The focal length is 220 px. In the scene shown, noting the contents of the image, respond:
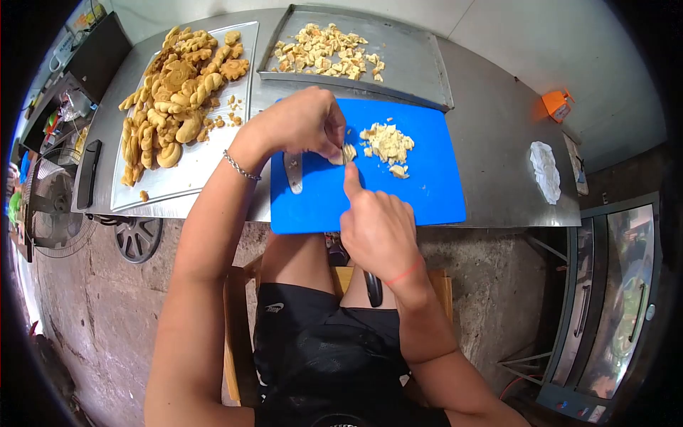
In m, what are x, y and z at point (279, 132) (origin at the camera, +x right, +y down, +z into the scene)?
(-0.070, -0.092, 0.225)

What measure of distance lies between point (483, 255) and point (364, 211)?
145.3cm

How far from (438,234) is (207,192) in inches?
49.59

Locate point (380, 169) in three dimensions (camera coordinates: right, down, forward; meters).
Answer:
(0.063, -0.073, 0.352)

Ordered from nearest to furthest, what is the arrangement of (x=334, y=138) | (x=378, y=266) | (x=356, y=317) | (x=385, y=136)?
(x=378, y=266), (x=334, y=138), (x=385, y=136), (x=356, y=317)

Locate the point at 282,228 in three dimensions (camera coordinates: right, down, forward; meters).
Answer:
(-0.086, 0.020, 0.307)

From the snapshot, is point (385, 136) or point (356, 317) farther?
point (356, 317)

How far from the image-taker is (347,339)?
15.15 inches

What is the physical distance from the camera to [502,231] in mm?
1335

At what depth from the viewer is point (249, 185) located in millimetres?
252

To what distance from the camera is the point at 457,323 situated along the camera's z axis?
1187mm

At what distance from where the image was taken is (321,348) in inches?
13.95

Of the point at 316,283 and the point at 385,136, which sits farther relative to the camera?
the point at 316,283

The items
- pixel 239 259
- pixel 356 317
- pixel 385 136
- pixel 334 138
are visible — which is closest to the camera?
pixel 334 138

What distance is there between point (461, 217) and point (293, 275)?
1.229 ft

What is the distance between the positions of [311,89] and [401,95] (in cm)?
22.6

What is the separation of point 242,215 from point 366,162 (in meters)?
0.209

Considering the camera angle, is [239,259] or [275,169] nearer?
[275,169]

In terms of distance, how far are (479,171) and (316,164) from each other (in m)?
0.346

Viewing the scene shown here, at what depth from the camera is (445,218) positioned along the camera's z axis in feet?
1.176

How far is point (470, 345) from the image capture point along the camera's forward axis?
1.174 m

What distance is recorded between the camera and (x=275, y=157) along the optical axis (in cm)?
32.6

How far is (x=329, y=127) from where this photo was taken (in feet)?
0.990
